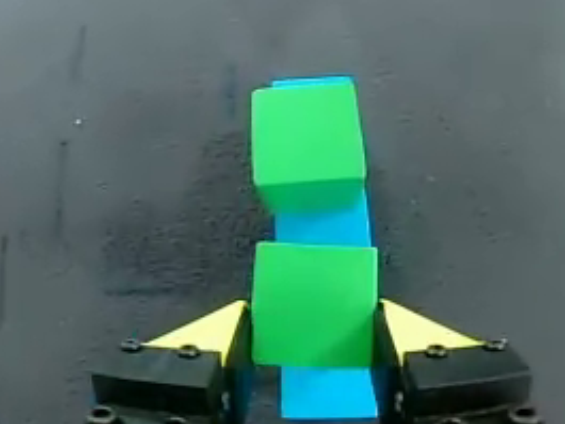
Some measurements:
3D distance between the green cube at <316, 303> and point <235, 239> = 72 mm
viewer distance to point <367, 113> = 187 mm
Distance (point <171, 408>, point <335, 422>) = 97 mm
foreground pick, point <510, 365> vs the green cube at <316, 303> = Point <510, 365>
